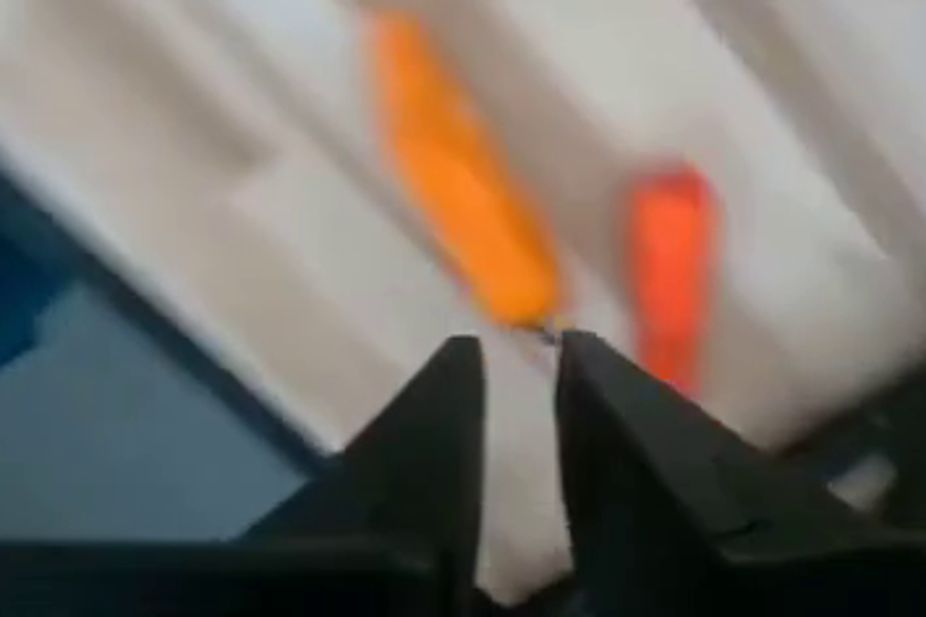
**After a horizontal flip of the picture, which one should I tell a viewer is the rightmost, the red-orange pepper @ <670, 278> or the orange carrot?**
The orange carrot

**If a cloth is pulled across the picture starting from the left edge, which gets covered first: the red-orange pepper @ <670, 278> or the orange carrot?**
The orange carrot

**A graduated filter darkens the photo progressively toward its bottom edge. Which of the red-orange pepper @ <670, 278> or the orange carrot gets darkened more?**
The red-orange pepper

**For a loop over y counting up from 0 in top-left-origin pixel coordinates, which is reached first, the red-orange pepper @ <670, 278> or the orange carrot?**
The orange carrot

